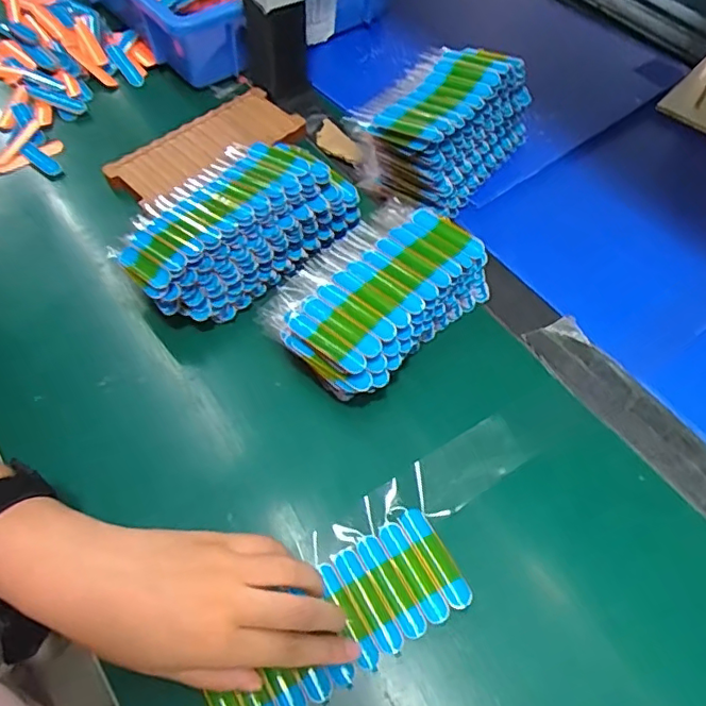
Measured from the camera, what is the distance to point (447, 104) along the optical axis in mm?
503

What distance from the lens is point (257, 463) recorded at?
435 mm

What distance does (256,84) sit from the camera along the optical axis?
0.58m

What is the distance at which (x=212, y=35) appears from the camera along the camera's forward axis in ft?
1.78

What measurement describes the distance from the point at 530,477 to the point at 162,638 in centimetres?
23.1

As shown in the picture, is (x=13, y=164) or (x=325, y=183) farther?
(x=13, y=164)

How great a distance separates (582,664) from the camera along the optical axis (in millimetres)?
334

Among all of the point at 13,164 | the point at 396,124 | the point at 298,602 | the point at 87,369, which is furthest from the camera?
the point at 13,164

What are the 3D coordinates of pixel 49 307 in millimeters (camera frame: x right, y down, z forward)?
(-232, -35, 457)

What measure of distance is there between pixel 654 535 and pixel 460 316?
19.7 cm

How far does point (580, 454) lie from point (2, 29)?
717mm

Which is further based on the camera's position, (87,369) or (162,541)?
(87,369)

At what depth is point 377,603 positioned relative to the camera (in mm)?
349

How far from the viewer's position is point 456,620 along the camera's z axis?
0.34m

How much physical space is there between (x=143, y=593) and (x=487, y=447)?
22.1cm

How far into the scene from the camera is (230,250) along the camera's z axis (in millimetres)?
424

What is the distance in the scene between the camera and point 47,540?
29.1 cm

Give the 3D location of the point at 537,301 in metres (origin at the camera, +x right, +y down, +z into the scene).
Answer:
(0.143, -0.040, 0.464)

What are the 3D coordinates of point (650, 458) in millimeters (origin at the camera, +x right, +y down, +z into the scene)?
(202, 72, 405)

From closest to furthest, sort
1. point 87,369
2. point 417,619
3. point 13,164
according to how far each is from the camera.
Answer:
1. point 417,619
2. point 87,369
3. point 13,164

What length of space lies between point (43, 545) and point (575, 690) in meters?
0.29

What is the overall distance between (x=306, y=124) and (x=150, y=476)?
0.34 m
